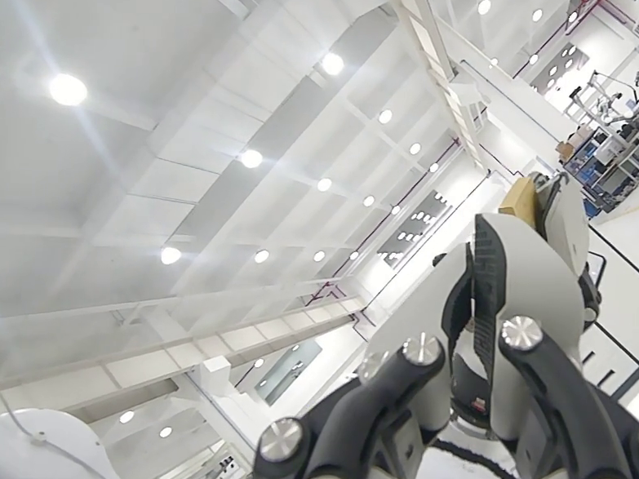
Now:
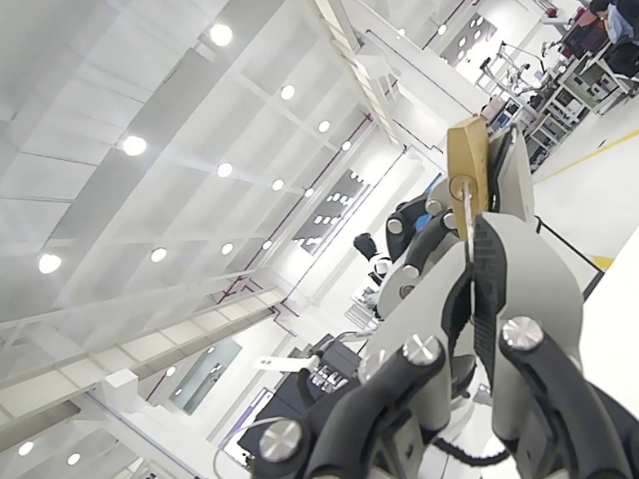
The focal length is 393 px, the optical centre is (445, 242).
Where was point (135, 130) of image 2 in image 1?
[253, 145]
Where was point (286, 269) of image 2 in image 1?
[368, 280]
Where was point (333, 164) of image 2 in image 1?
[420, 184]
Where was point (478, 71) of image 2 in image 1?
[567, 99]
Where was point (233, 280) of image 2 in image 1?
[322, 285]
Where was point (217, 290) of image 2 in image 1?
[307, 293]
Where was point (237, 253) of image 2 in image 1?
[328, 261]
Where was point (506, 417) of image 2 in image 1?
on the gripper
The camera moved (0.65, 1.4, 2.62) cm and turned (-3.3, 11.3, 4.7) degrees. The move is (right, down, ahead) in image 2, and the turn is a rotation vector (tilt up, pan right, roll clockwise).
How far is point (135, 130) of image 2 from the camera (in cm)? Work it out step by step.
Match in image 1: (253, 145)
Lens distortion: too large to triangulate
Depth ≈ 330.1 cm
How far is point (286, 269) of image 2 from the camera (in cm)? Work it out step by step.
Match in image 1: (368, 280)
Lens distortion: small
Without the rotation = (368, 280) rotated by (3.3, -11.3, -4.7) degrees = (286, 269)
Shift in x = 286 − 286 = 0 px, too small to triangulate
Depth ≈ 612.7 cm
